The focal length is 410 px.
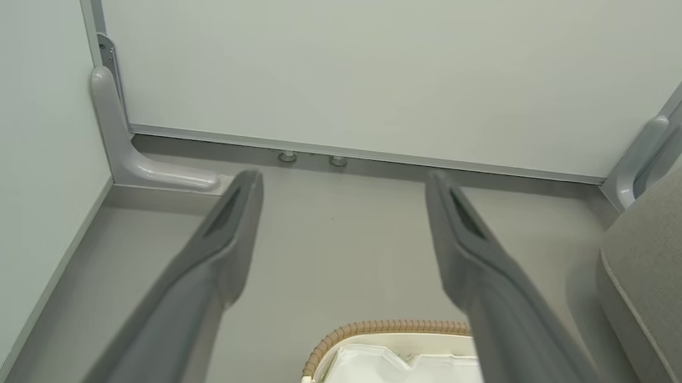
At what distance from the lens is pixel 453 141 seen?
750mm

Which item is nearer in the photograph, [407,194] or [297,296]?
[297,296]

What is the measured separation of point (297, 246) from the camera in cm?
66.8

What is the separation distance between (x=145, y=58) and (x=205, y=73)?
0.092 meters

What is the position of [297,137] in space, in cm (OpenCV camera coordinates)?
(-7.6, -9.9, 72.4)

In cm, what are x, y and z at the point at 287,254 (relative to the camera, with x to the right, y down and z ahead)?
(-8.5, 9.9, 65.2)

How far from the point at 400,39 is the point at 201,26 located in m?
0.300

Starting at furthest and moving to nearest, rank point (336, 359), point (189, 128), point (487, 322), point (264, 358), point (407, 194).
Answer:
1. point (407, 194)
2. point (189, 128)
3. point (264, 358)
4. point (336, 359)
5. point (487, 322)

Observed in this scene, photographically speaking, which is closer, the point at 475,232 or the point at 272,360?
the point at 475,232

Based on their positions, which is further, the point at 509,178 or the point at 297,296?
the point at 509,178

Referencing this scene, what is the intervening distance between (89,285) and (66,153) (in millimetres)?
203

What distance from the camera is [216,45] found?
0.596 metres

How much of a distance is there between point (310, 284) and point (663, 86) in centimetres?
69.4

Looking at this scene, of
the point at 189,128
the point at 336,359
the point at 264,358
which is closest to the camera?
the point at 336,359

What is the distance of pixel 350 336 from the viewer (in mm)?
416

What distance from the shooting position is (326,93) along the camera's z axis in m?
0.667

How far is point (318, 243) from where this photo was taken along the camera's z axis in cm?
68.1

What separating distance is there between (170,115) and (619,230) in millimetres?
722

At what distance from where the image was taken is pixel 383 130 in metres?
0.725

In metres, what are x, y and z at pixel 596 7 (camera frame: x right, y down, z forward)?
(0.387, -0.279, 0.591)

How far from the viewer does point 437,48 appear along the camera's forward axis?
62.2 centimetres

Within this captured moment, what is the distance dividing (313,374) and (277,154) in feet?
1.700

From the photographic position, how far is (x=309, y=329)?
0.570m
